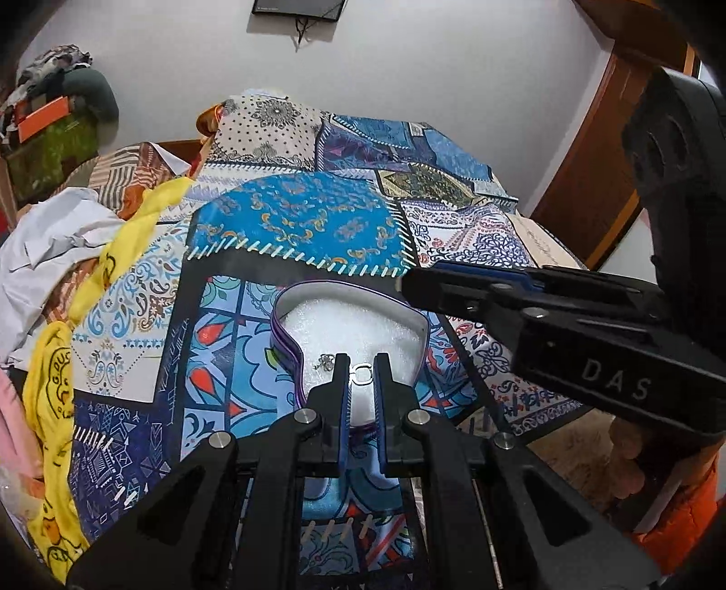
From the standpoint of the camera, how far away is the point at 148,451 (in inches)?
4.48

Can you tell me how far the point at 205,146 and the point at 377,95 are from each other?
1.074m

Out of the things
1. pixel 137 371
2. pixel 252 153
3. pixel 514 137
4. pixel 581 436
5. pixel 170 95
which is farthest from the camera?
pixel 514 137

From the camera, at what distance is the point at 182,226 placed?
20.8 cm

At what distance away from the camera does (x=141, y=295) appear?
0.177m

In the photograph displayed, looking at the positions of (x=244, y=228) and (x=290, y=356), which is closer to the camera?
(x=290, y=356)

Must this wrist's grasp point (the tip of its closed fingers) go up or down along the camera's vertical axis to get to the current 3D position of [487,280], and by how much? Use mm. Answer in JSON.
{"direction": "up", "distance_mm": 40}

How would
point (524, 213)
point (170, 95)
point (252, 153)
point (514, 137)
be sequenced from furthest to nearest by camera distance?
point (524, 213) > point (514, 137) > point (170, 95) > point (252, 153)

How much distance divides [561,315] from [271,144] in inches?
21.65

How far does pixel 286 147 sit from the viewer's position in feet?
1.552

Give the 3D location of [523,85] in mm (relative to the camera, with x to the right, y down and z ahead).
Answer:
(1030, -1336, 1193)

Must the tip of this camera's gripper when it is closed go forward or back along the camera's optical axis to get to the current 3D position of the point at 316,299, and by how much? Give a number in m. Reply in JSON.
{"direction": "forward", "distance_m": 0.058}

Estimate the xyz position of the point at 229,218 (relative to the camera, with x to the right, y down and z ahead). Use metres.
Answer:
(-0.121, -0.066, 0.224)

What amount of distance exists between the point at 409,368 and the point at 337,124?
65.6cm

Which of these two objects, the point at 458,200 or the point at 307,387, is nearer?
the point at 307,387

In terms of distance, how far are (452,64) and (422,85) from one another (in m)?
0.229

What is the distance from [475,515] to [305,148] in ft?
1.932

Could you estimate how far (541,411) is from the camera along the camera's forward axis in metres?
0.132

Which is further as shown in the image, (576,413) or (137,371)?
(137,371)

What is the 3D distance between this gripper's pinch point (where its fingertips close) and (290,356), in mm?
47

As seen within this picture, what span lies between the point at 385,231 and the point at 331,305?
0.445ft

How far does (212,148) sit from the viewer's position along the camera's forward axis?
43.9 cm

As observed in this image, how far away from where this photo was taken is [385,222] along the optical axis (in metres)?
0.302

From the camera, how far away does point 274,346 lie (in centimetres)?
16.4

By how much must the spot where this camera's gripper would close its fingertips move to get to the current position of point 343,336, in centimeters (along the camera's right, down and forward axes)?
(-1.2, -0.8, 4.3)

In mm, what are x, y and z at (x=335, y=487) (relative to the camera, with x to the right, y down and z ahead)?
(-15, 103, 121)

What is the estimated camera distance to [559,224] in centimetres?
172.4
